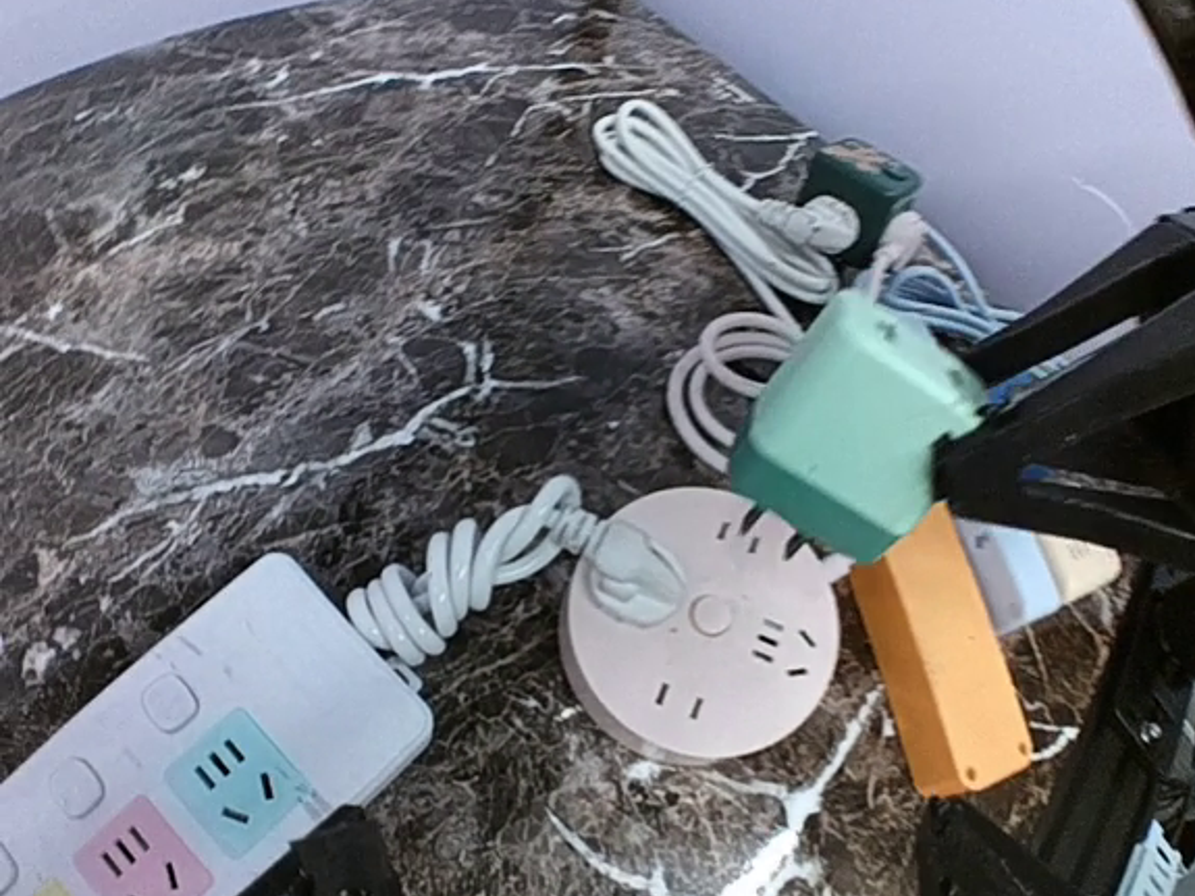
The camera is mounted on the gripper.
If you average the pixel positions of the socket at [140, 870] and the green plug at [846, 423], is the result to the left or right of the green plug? Left.
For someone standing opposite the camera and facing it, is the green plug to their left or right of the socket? Left.
